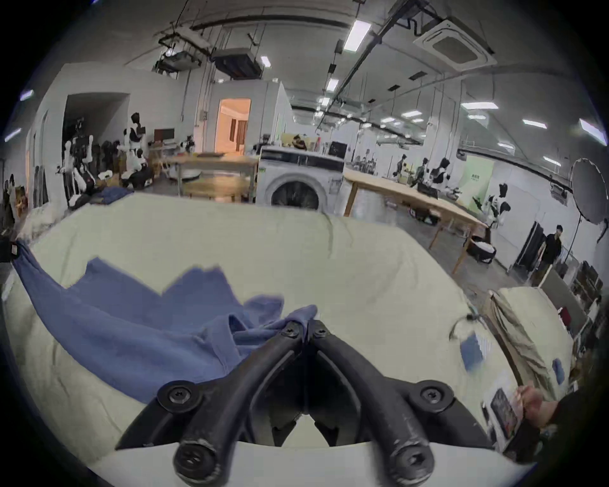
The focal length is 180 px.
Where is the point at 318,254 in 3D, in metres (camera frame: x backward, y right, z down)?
(-0.550, 0.044, 0.034)

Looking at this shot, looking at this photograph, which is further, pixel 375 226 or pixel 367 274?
pixel 375 226

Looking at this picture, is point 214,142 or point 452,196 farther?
point 214,142

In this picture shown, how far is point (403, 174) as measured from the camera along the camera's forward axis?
5459 mm

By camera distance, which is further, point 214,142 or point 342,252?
point 214,142

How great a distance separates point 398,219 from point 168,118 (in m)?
6.777

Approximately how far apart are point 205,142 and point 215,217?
630.8cm

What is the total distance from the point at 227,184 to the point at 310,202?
915 millimetres

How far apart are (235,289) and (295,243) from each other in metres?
0.266

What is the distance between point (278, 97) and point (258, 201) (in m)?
5.664

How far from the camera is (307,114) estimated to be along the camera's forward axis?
21.240ft

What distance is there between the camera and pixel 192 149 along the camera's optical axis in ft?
9.552

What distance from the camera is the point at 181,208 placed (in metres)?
0.693

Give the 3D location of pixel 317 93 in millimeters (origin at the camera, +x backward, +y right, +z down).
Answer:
(-5970, 579, -6440)

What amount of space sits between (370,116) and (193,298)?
29.650 feet

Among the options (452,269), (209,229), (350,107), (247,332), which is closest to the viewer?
(247,332)

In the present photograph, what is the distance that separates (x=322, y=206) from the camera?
129.9 cm

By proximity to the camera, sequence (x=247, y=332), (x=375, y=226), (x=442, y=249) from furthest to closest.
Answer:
1. (x=442, y=249)
2. (x=375, y=226)
3. (x=247, y=332)

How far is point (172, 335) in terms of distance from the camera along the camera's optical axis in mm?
180

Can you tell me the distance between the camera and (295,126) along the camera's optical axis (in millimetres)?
6742

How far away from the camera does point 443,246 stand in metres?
2.511

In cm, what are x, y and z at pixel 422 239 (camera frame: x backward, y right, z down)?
(-259.0, 195.1, -6.8)

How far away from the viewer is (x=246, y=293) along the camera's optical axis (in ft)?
1.199
